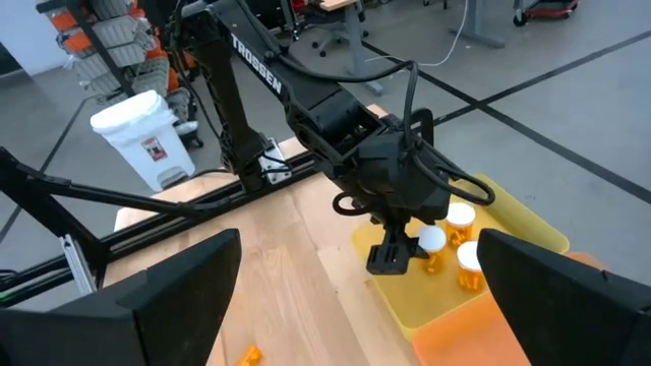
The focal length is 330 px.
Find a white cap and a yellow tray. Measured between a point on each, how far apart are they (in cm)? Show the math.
White cap: at (466, 252), depth ≈ 44.8 cm
Yellow tray: at (421, 295), depth ≈ 48.9 cm
Offset in the image plane ≈ 8.8 cm
Depth offset = 48.9 − 44.8 = 4.1 cm
Total distance = √(offset in the image plane² + depth offset²) = √(8.8² + 4.1²) = 9.7 cm
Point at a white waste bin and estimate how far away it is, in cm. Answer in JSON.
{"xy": [134, 122], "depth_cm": 204.2}
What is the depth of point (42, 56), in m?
4.50
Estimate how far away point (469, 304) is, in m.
0.40
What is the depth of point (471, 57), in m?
2.85
